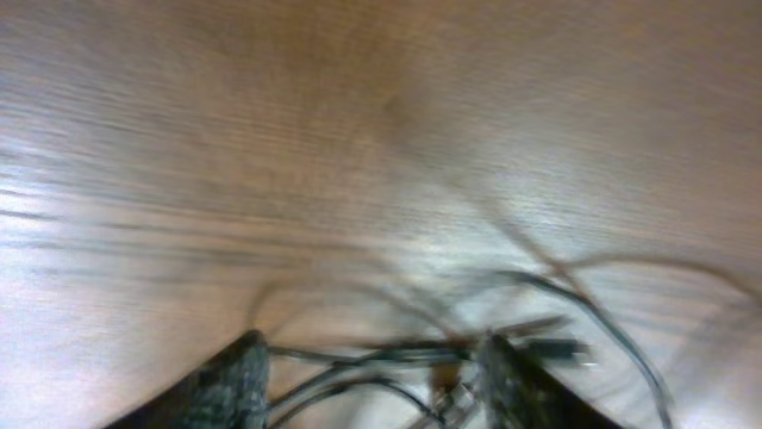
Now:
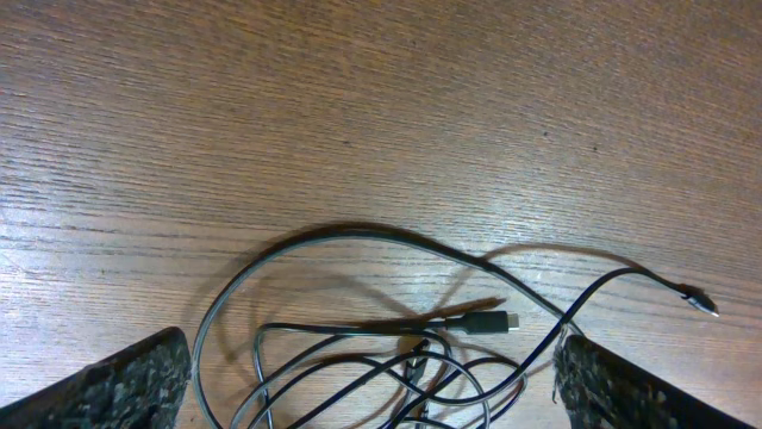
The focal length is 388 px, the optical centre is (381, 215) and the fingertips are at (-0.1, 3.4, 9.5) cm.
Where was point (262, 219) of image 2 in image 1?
[263, 209]
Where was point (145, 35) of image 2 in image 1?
out of view
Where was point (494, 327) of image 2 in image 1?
[558, 355]
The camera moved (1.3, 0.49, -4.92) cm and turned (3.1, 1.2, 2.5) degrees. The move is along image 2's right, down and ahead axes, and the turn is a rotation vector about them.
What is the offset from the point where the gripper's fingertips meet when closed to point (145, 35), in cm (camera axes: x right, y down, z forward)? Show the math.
Match in image 1: out of view, so can't triangulate
Estimated depth ≈ 12.6 cm
Right of the camera = (x - centre x) × depth / focal length = (145 - 381) × 12.6 / 388 = -7.7 cm
Down from the camera = (y - centre y) × depth / focal length = (35 - 215) × 12.6 / 388 = -5.8 cm
Offset = (right, down, depth) - fingertips = (-7.7, -5.8, 12.6) - (-0.1, 3.4, 9.5) = (-7.6, -9.2, 3.1) cm
Would the fingertips close on that exact spot? no
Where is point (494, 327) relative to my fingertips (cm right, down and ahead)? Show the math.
Match in image 1: (558, 355)
Lens distortion: small
With the camera's turn undone = (558, 355) rotated by (-3.1, -1.2, -2.5) degrees = (558, 370)
Disparity in x = 558 - 494 = 64 px
Pixels from centre = 558 - 381 = 177 px
Depth = (focal length × move right - pixels from centre × move ahead) / disparity = (388 × 1.3 - 177 × (-4.92)) / 64 = (504.4 - (-870.84)) / 64 = 1375.24 / 64 = 21.5 cm
Right of the camera = (x - centre x) × depth / focal length = (494 - 381) × 21.5 / 388 = 6.3 cm
Down from the camera = (y - centre y) × depth / focal length = (327 - 215) × 21.5 / 388 = 6.2 cm
Offset = (right, down, depth) - fingertips = (6.3, 6.2, 21.5) - (-0.1, 3.4, 9.5) = (6.4, 2.8, 12.0) cm
Would the fingertips close on that exact spot? no
